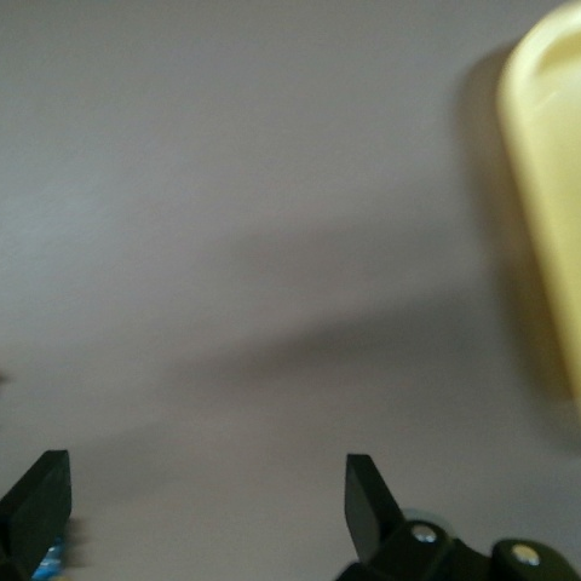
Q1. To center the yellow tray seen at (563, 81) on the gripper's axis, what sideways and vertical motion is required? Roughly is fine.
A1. 20 centimetres right, 17 centimetres up

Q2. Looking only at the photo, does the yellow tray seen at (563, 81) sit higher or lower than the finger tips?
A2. higher

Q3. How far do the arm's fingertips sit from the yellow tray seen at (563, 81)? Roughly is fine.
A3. 29 centimetres

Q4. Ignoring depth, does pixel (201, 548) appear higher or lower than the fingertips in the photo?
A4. lower

